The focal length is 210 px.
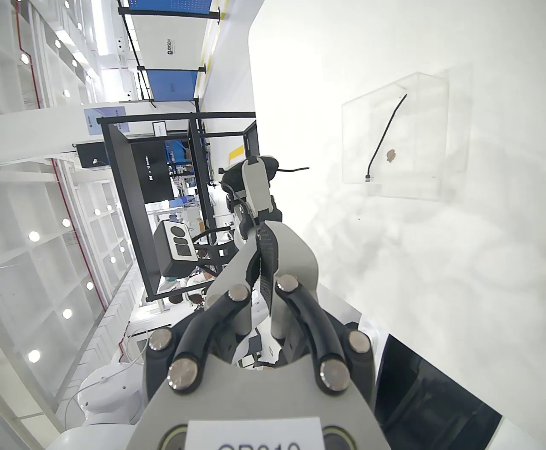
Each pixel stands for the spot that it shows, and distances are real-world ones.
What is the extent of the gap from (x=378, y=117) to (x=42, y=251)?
176.92 inches

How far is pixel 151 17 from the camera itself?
2438 millimetres

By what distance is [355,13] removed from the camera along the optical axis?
0.235 meters

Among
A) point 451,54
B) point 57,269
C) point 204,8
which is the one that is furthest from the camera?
point 57,269

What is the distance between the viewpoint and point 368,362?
6.5 centimetres

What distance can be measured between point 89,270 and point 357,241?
16.147ft

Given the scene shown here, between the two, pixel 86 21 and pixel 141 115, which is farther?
pixel 86 21

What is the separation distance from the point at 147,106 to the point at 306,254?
5.398 metres

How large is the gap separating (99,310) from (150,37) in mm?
4744

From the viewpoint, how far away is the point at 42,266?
284.1cm

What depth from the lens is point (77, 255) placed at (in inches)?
142.38

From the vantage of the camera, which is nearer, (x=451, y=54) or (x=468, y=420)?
(x=451, y=54)

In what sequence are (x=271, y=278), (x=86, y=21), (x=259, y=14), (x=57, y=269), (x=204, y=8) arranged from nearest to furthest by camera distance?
(x=271, y=278)
(x=259, y=14)
(x=204, y=8)
(x=57, y=269)
(x=86, y=21)

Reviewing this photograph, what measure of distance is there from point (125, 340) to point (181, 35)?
16.554ft

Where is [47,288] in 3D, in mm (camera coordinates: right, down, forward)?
(-3293, 904, 2844)

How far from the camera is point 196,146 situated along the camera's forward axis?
0.934 meters

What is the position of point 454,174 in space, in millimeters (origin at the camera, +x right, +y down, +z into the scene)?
(173, -49, 183)

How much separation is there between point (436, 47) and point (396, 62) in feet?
0.142

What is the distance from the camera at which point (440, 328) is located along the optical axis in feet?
0.720

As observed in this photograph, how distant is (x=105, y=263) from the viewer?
4189 millimetres

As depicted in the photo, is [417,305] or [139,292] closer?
[417,305]

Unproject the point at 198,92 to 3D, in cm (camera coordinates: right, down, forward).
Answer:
(-158.3, -296.1, 435.3)

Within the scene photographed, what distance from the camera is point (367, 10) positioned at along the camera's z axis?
21.9 cm
